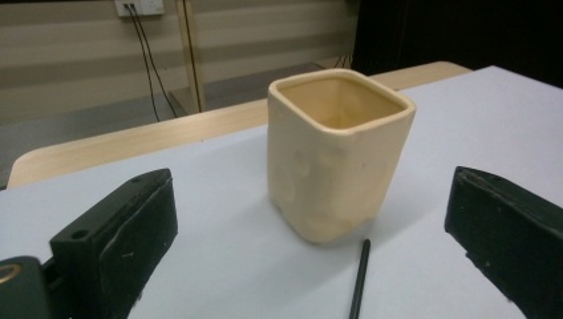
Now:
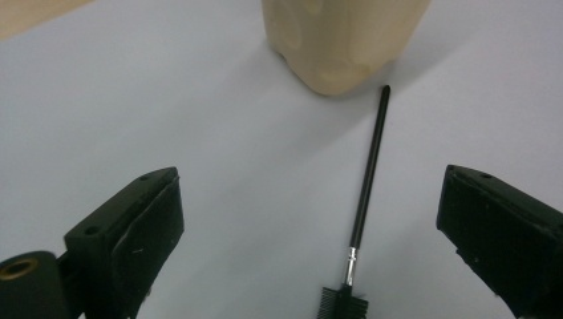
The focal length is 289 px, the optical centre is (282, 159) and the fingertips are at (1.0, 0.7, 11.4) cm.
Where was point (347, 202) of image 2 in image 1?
out of view
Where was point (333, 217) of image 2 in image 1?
out of view
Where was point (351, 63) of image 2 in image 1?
[334, 216]
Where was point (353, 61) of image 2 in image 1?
[336, 215]
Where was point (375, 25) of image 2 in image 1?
[349, 187]
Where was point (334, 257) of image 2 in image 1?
out of view
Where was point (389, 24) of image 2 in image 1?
[361, 188]
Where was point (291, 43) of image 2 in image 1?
[286, 196]
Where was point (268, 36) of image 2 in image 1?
[269, 192]
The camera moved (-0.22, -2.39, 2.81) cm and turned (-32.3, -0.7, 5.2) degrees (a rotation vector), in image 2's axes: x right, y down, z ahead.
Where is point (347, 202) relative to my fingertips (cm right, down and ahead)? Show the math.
Match in image 1: out of view, so can't triangulate
Estimated depth ≈ 17.7 cm
Right of the camera = (x − centre x) × depth / focal length = (347 − 282) × 17.7 / 289 = 4.0 cm
Down from the camera = (y − centre y) × depth / focal length = (202 − 159) × 17.7 / 289 = 2.6 cm
From the fingertips = (right, down, depth) − fingertips = (4.0, 2.6, 17.7) − (1.0, 0.7, 11.4) = (3.0, 1.9, 6.3) cm
Would closing now pinch that exact spot? no
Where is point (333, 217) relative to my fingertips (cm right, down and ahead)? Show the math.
Match in image 1: out of view, so can't triangulate
Estimated depth ≈ 17.4 cm
Right of the camera = (x − centre x) × depth / focal length = (333 − 282) × 17.4 / 289 = 3.1 cm
Down from the camera = (y − centre y) × depth / focal length = (217 − 159) × 17.4 / 289 = 3.5 cm
From the fingertips = (right, down, depth) − fingertips = (3.1, 3.5, 17.4) − (1.0, 0.7, 11.4) = (2.1, 2.8, 6.0) cm
Would closing now pinch that exact spot? no
